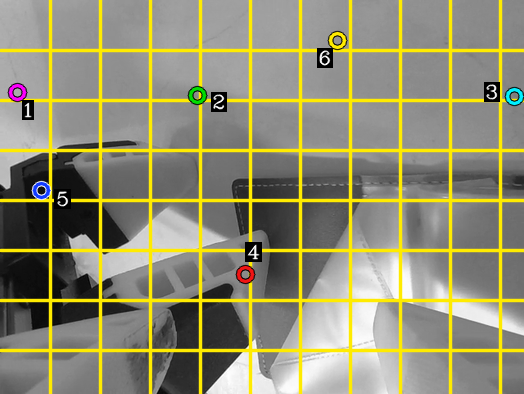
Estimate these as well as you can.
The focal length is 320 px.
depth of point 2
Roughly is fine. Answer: 0.16 meters
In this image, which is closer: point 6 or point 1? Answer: point 6
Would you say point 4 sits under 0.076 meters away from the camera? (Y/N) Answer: N
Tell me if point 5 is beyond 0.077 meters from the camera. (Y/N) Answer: Y
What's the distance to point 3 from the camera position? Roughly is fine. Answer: 0.08 meters
